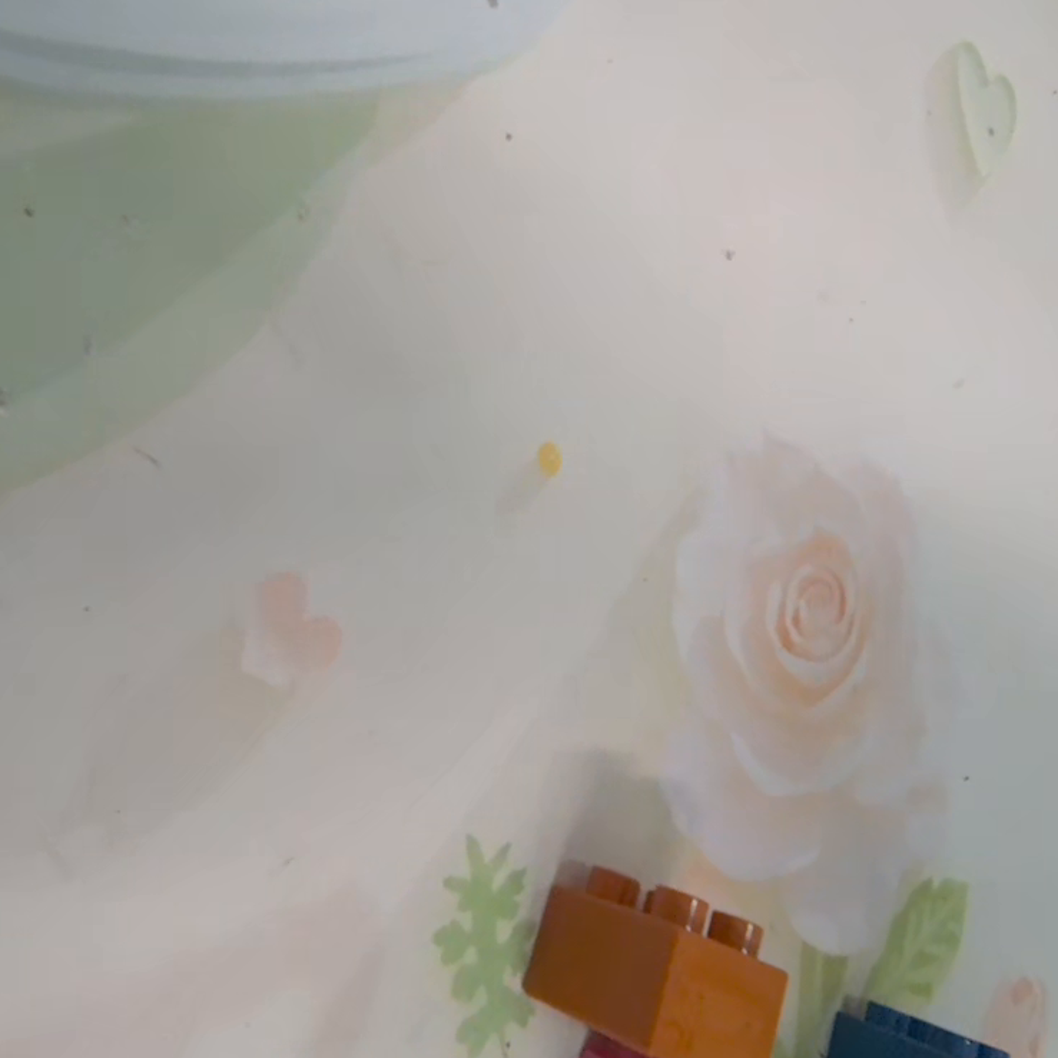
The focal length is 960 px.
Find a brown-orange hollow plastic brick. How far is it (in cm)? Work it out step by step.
Location: (652, 969)
Opposite edges: (537, 934), (779, 1011)
Span in pixels = sqrt((779 - 537)^2 + (1011 - 934)^2) = 254 px
Actual span ≈ 4.3 cm
Distance = focal length * actual span / span in pixels = 960 * 4.3 / 254 = 16.3 cm
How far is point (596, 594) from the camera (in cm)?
18.8
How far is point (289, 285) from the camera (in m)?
0.152
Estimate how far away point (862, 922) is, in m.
0.236
